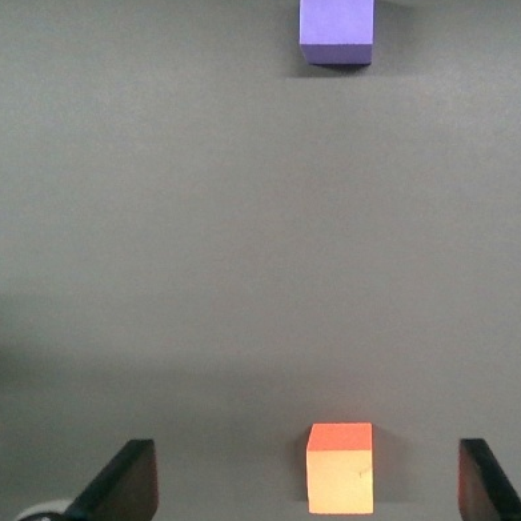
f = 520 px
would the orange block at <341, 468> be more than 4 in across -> no
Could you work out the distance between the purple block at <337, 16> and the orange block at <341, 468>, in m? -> 0.39 m
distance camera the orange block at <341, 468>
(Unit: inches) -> 19 in
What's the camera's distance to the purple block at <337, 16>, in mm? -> 421 mm
